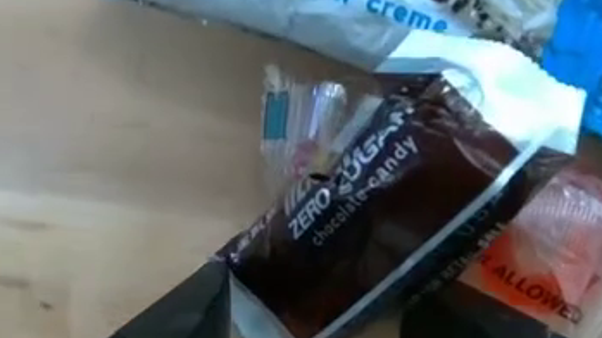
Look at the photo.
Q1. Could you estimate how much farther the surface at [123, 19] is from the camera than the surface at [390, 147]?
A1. ~25 mm.

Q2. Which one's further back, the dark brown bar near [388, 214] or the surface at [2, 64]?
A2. The surface at [2, 64].

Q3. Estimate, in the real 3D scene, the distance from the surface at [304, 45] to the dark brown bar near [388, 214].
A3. ~33 mm.

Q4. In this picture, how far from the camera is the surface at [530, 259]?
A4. ~97 mm.

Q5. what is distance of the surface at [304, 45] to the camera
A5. ~97 mm.

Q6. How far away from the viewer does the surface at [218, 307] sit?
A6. ~86 mm.

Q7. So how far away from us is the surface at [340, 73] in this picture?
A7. ~105 mm.

